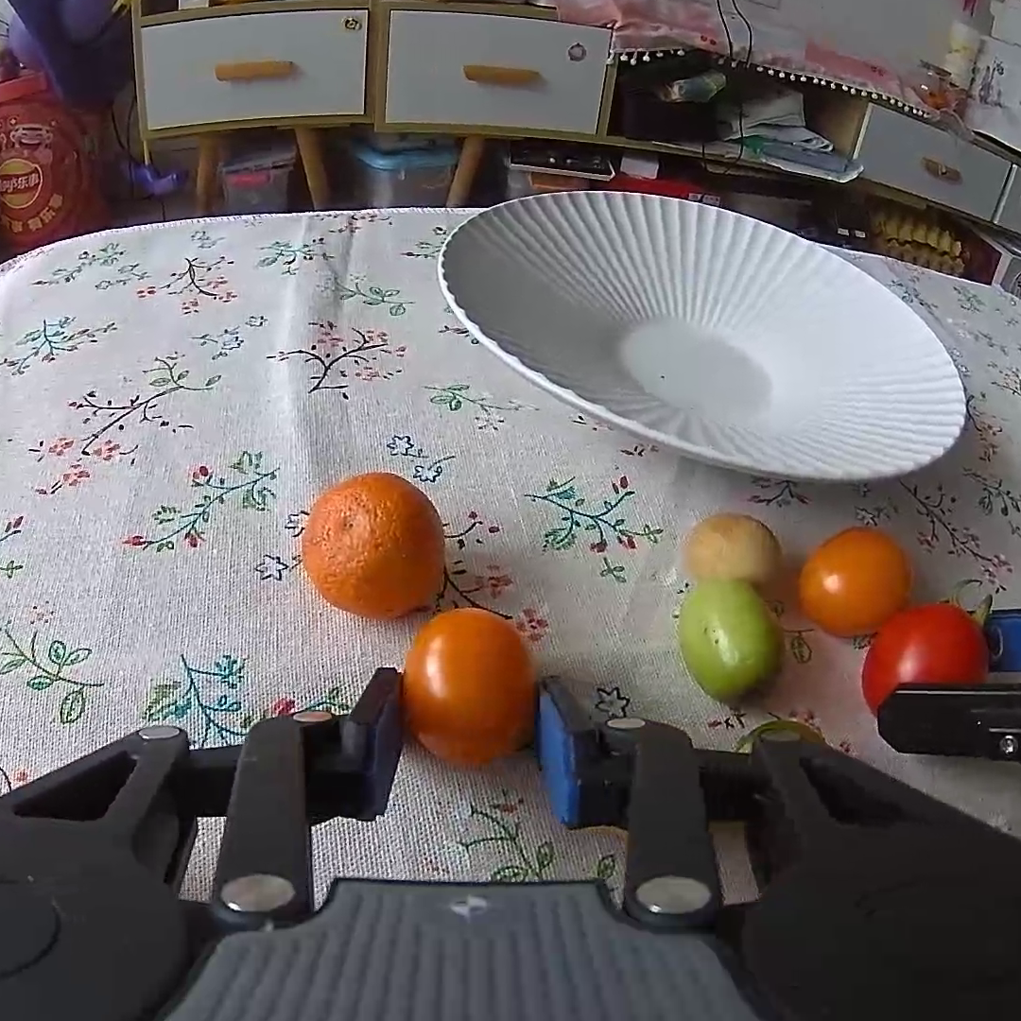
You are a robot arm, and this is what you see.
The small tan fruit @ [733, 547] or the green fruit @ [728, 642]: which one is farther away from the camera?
the small tan fruit

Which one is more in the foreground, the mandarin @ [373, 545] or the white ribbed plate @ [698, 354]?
the mandarin

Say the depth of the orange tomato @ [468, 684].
14 centimetres

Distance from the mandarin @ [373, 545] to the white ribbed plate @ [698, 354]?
18 centimetres

